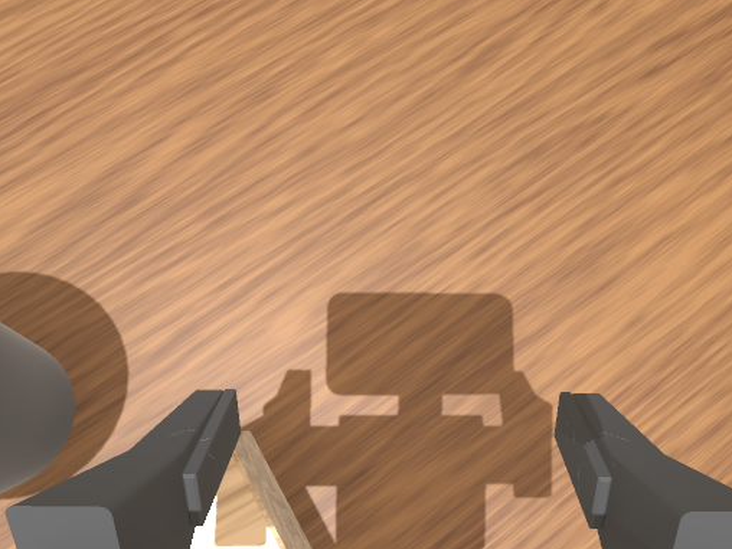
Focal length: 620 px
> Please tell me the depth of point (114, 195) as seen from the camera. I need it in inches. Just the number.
9.5
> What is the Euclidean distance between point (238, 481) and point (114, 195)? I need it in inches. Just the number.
5.0
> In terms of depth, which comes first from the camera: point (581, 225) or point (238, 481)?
point (238, 481)
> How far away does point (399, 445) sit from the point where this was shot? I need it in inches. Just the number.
8.8
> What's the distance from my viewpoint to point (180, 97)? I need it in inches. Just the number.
9.9
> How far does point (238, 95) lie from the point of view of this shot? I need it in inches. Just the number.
9.9
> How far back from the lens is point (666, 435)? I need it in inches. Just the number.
9.0
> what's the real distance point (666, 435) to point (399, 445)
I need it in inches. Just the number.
4.1
